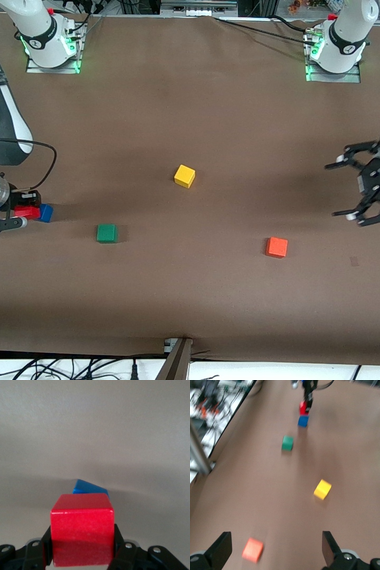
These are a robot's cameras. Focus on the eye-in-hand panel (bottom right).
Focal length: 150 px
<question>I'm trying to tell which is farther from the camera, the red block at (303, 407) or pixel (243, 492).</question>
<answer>the red block at (303, 407)</answer>
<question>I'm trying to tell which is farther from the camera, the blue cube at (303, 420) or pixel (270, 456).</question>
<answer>the blue cube at (303, 420)</answer>
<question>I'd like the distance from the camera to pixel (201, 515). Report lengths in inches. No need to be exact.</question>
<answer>21 inches</answer>
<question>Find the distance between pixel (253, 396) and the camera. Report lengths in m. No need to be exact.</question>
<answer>1.02 meters</answer>
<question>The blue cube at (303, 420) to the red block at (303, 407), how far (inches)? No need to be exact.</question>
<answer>3 inches</answer>
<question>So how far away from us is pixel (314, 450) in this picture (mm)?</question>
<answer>807 millimeters</answer>
